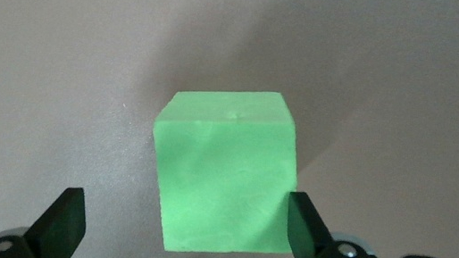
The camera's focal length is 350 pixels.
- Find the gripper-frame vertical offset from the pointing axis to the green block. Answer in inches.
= 1.4 up
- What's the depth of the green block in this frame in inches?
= 5.7
